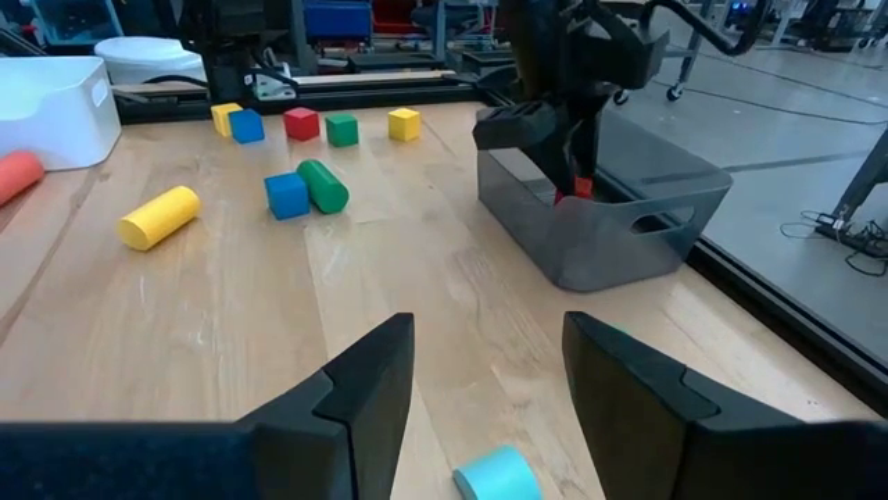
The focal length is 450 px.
> which way does the green cylinder at 322,184 need to move to get to the yellow cylinder at 160,218? left or right?
left
> Does the blue cube at 287,196 appear to the right of the jaws? Yes or no?
No.
